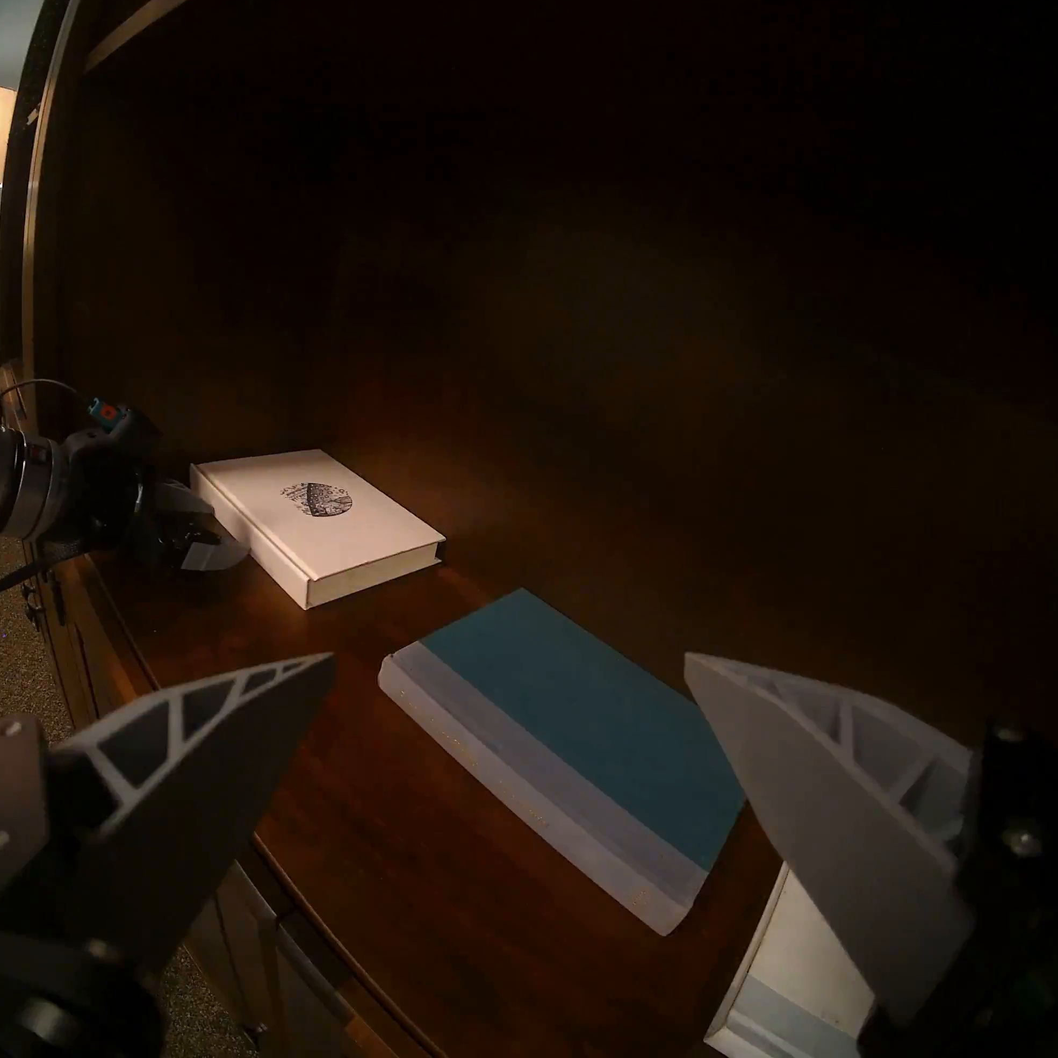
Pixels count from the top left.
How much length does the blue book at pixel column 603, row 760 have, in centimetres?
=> 23.8 cm
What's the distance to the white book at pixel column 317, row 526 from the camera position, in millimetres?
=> 486 mm
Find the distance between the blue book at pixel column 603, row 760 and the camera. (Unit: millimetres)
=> 327 mm
